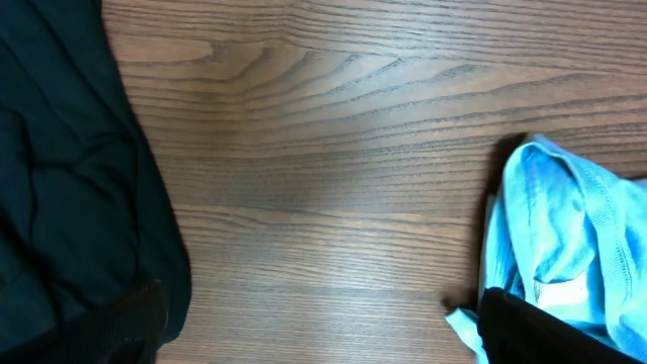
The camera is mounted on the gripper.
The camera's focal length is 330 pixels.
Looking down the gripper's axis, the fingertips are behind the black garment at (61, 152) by 15.3 cm.
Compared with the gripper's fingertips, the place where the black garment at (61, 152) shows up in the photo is higher.
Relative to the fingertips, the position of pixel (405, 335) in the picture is lower.
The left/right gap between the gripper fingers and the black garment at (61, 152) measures 19.3 cm left.
